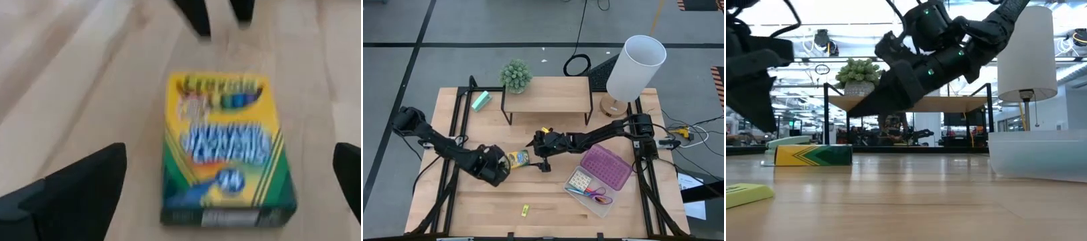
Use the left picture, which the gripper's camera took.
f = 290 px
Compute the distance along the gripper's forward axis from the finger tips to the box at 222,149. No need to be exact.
5 cm from the fingertips.
